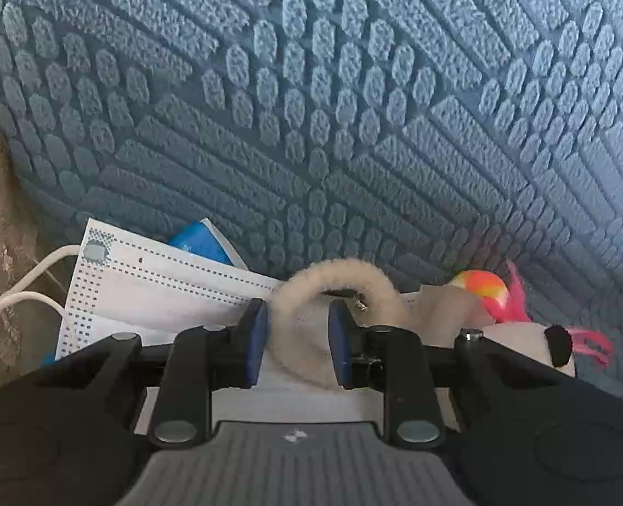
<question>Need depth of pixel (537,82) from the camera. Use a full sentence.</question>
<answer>The distance from the camera to pixel (537,82) comes out to 10.3 centimetres.</answer>
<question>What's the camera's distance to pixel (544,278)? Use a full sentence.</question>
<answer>From the viewpoint of this photo, pixel (544,278) is 17.6 centimetres away.</answer>
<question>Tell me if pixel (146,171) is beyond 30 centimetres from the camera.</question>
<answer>No.</answer>
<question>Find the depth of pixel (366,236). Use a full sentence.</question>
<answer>In this image, the depth of pixel (366,236) is roughly 15.4 centimetres.</answer>
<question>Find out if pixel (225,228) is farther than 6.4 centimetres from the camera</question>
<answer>Yes.</answer>
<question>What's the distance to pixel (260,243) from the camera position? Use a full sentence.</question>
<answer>The estimated depth of pixel (260,243) from the camera is 15.4 centimetres.</answer>
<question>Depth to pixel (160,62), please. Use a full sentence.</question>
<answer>Pixel (160,62) is at a depth of 9.6 centimetres.</answer>
